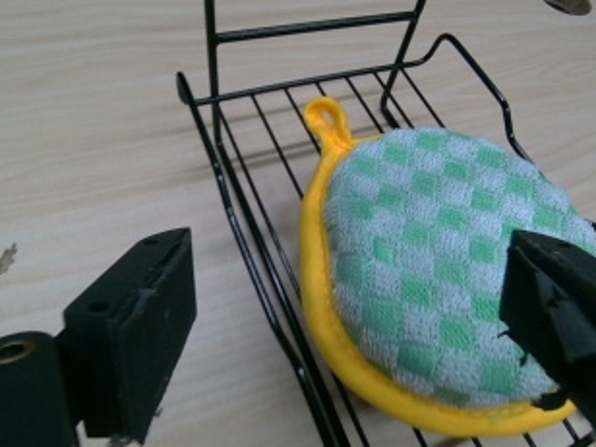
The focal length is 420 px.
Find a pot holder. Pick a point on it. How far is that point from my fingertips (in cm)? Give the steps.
Where the fingertips would meet: pixel (347, 260), depth ≈ 11.4 cm
Pot holder: pixel (420, 198), depth ≈ 15.5 cm
Ahead = object depth - fingertip depth = 15.5 - 11.4 = 4.1 cm
Right of the fingertips ≈ 3.1 cm
Down from the fingertips ≈ -2.0 cm
Straight-line distance = sqrt(ahead^2 + right^2 + down^2) = sqrt(4.1^2 + 3.1^2 + (-2.0)^2) = 5.5 cm
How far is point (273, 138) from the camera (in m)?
0.23
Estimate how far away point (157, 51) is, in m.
0.26
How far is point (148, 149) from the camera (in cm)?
22.4
